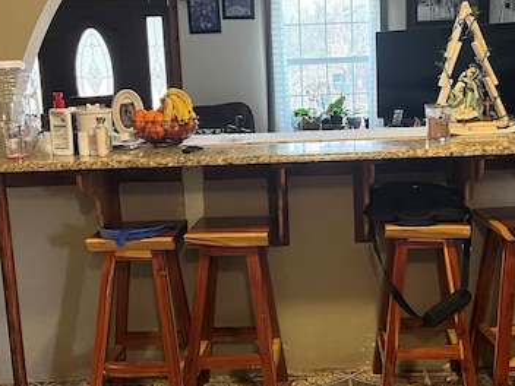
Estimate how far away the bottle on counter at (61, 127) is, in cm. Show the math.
Opposite edges: (60, 91), (61, 156)
Physical span ≈ 20.3 cm
Apparent span = √((61 - 60)² + (156 - 91)²) = 65 px
Focal length ≈ 690 px
Depth = focal length · physical span / apparent span = 690 · 20.3 / 65 = 215.5 cm
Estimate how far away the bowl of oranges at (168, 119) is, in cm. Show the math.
Opposite edges: (132, 118), (197, 118)
Physical span ≈ 21.5 cm
Apparent span = 197 - 132 = 65 px
Depth = focal length · physical span / apparent span = 690 · 21.5 / 65 = 228.2 cm
